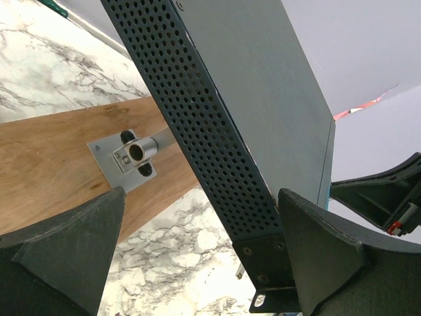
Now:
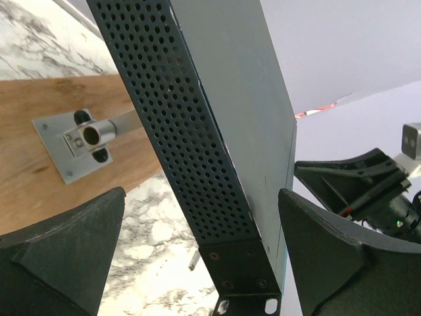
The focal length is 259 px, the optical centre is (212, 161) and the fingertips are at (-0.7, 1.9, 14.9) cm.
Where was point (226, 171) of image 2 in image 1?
[249, 169]
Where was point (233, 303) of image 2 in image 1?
[269, 297]
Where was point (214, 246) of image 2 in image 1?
[246, 241]
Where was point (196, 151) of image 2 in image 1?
[220, 153]
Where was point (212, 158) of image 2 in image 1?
[235, 158]
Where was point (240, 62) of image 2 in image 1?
[260, 68]
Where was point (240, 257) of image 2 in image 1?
[271, 251]
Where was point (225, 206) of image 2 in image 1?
[252, 202]
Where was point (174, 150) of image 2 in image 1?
[202, 154]
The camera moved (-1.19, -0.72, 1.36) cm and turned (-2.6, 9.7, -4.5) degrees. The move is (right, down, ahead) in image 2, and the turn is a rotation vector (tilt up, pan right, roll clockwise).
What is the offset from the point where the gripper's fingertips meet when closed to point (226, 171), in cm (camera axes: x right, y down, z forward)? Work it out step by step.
Same point in image 1: (249, 169)
Lens distortion: small
Without the rotation = (249, 169) rotated by (2.6, -9.7, 4.5) degrees = (205, 158)
Shift in x = 205 - 226 = -21 px
Pixels from centre = 205 - 212 = -7 px
Depth = (focal length * move right - pixels from centre * move ahead) / shift = (259 * (-1.19) - (-7) * 1.36) / (-21) = (-308.21 - (-9.52)) / (-21) = -298.69 / (-21) = 14.2 cm
Right of the camera = (x - centre x) * depth / focal length = (226 - 212) * 14.2 / 259 = 0.8 cm
Down from the camera = (y - centre y) * depth / focal length = (171 - 161) * 14.2 / 259 = 0.5 cm
Offset = (right, down, depth) - fingertips = (0.8, 0.5, 14.2) - (-0.7, 1.9, 14.9) = (1.5, -1.4, -0.7) cm
If I closed now, would that point be between the fingertips? maybe
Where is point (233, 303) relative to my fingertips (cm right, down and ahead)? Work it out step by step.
Same point in image 1: (269, 297)
Lens distortion: small
Without the rotation = (269, 297) rotated by (2.6, -9.7, 4.5) degrees = (214, 282)
Shift in y = 282 - 303 = -21 px
Pixels from centre = 282 - 161 = 121 px
Depth = (focal length * move down - pixels from centre * move ahead) / shift = (259 * (-0.72) - 121 * 1.36) / (-21) = (-186.48 - 164.56) / (-21) = -351.04 / (-21) = 16.7 cm
Right of the camera ~ 1.4 cm
Down from the camera ~ 9.3 cm
Offset = (right, down, depth) - fingertips = (1.4, 9.3, 16.7) - (-0.7, 1.9, 14.9) = (2.1, 7.4, 1.8) cm
If I closed now, would that point be between the fingertips? no
